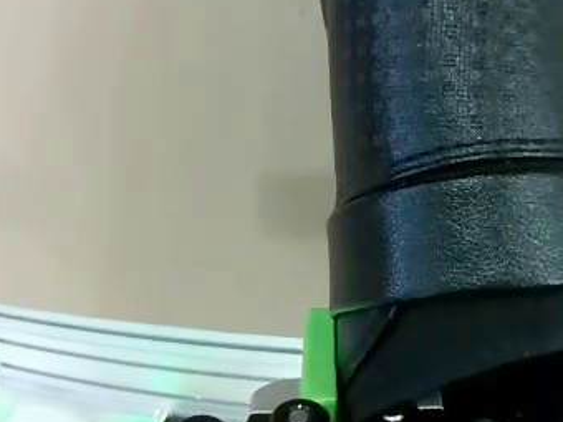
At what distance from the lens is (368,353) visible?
108mm

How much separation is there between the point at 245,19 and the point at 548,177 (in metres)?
0.163

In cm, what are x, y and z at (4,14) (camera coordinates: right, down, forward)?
(-13.1, -8.9, 25.0)

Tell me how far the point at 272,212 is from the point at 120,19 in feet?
0.346

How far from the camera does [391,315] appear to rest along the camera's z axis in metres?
0.103

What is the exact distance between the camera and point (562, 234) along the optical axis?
94mm

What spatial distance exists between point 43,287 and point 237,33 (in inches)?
6.77

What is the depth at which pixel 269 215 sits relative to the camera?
26.1cm

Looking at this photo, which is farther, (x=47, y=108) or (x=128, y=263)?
(x=128, y=263)

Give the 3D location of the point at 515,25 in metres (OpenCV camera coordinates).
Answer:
(0.042, -0.033, 0.099)

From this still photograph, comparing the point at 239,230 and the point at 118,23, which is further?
the point at 239,230

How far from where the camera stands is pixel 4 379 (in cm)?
55.0

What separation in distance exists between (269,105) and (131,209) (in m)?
0.084

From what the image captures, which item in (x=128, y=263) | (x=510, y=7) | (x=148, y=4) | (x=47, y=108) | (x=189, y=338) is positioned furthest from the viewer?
(x=189, y=338)

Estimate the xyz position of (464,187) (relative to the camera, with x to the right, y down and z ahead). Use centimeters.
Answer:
(3.0, -0.4, 9.6)

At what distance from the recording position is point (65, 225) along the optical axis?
0.286 metres

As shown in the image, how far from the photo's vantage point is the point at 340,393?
0.384 ft

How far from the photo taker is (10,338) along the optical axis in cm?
52.5

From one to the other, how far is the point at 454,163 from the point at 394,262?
0.065 feet

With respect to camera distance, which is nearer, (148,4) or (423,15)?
(423,15)

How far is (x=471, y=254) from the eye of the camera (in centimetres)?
9.5

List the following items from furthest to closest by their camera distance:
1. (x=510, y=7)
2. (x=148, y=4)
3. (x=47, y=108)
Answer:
(x=47, y=108)
(x=148, y=4)
(x=510, y=7)

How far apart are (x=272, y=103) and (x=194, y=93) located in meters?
0.033
